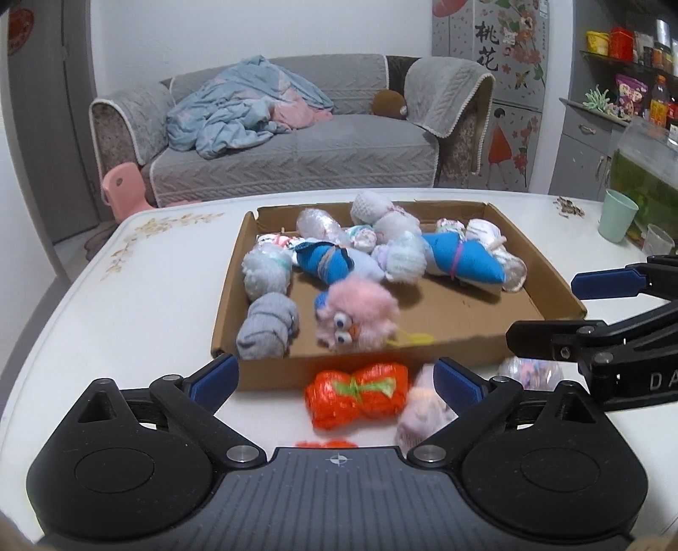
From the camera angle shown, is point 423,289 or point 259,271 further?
point 423,289

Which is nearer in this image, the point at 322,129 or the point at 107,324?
the point at 107,324

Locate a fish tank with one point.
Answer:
(644, 165)

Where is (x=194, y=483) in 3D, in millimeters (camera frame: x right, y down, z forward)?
(-25, 35, 44)

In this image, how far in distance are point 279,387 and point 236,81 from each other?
4.905ft

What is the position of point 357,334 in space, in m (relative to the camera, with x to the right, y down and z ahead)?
(0.015, 0.036, 0.242)

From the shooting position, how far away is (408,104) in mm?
1317

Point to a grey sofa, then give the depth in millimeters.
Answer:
(297, 148), 1106 millimeters

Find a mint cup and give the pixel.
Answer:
[617, 216]

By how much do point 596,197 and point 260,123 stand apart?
1.521 metres

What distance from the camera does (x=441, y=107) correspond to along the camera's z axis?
1.025 meters

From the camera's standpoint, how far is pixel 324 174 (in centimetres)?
114.9

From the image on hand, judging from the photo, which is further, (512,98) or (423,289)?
(512,98)

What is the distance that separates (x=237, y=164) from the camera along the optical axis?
1.072 metres

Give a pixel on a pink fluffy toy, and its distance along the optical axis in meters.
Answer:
(360,314), 0.239 meters

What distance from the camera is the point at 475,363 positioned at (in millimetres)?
245

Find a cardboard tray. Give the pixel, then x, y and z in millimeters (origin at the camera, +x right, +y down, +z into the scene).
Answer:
(231, 297), at (-89, 8, 255)

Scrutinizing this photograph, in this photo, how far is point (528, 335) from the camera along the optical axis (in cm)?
13.1

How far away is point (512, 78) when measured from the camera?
3.680 ft

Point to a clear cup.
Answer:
(659, 240)

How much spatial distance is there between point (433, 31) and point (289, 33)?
822mm

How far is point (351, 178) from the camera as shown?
1172mm

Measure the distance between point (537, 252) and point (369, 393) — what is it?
9.63 inches
